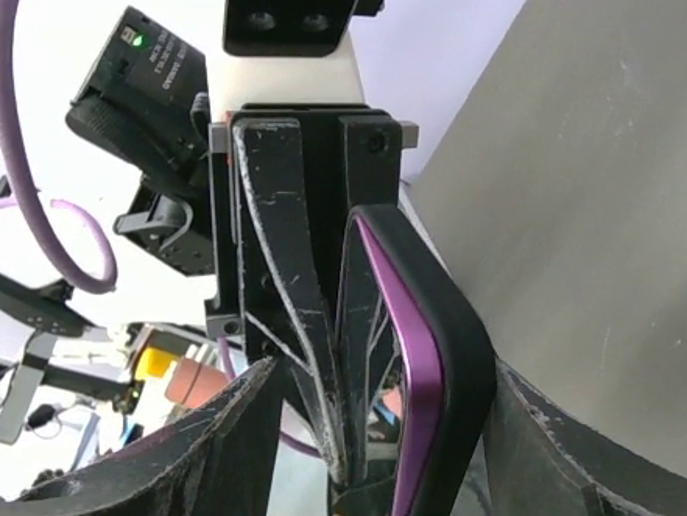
From the camera's viewpoint, the closer of the surface at (x=312, y=473) and the surface at (x=284, y=141) is the surface at (x=284, y=141).
Out of the surface at (x=122, y=370) and the surface at (x=11, y=234), closest to the camera is the surface at (x=11, y=234).
A string stretched from the surface at (x=11, y=234) to the surface at (x=665, y=393) would measure 45.1cm.
